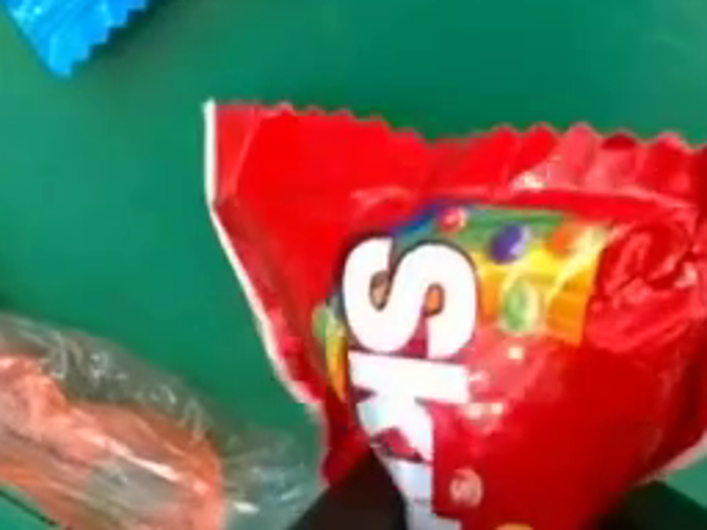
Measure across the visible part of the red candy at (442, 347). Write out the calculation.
Real span ~ 5.1 cm
Edge pixels: (228, 247), (688, 463)
Apparent span = sqrt((688 - 228)**2 + (463 - 247)**2) = 508 px
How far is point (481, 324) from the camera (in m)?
0.079
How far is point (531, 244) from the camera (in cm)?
7.7
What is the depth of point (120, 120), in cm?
10.8
